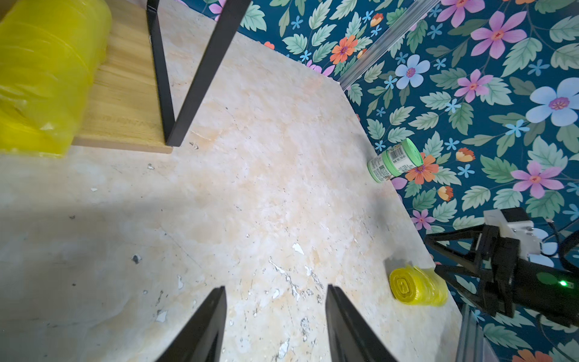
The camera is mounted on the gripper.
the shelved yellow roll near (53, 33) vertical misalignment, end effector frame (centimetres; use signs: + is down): -11.2
